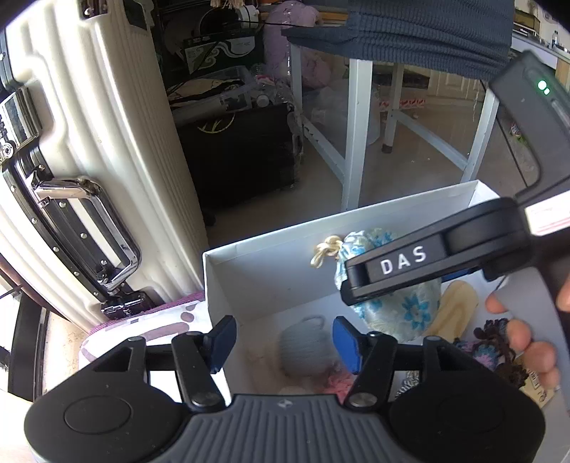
* **the cream ribbed suitcase at (89, 142) observed depth (inches):** 6.0
* **camera depth of point (265, 303) (inches):** 10.2
* **the grey ribbed pouch at (303, 342) depth estimate (inches):** 9.3
* **depth at point (386, 54) (inches):** 10.4
